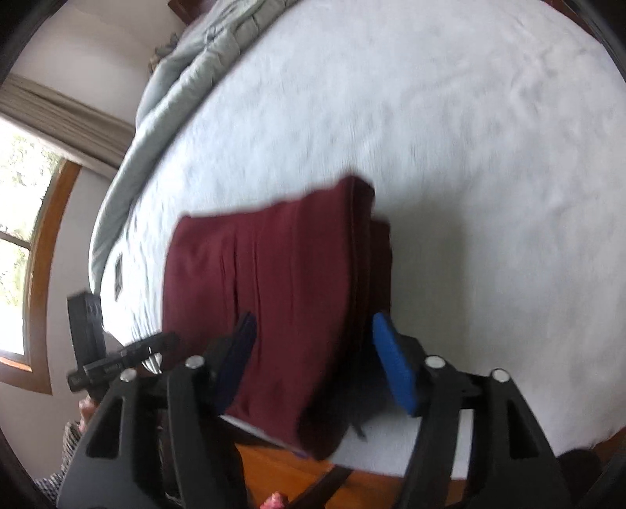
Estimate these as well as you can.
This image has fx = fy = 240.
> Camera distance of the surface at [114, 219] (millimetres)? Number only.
622
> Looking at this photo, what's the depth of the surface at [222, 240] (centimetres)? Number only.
21.5
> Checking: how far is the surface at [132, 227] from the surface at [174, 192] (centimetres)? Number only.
27.5
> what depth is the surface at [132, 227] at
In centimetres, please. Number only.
59.4
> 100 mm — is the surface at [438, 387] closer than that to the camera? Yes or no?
yes
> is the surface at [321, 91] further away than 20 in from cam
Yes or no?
no
